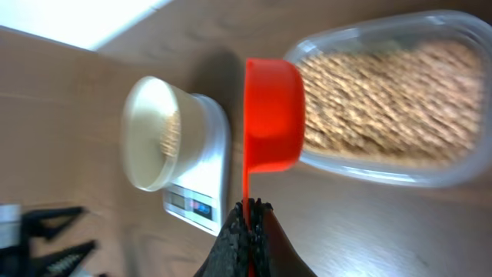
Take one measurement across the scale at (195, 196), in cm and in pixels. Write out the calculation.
Physical size ~ 20.1 cm
Edge pixels: (188, 222), (222, 112)
Apparent size = sqrt((222 - 188)**2 + (222 - 112)**2) = 115 px
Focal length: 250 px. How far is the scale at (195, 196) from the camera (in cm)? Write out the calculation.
Distance from the camera = focal length * physical size / apparent size = 250 * 20.1 / 115 = 43.7 cm
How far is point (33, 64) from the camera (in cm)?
86.7
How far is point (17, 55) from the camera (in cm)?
83.8
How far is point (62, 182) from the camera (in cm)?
95.2
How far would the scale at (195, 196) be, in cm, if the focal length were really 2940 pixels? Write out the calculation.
Distance from the camera = focal length * physical size / apparent size = 2940 * 20.1 / 115 = 513.9 cm
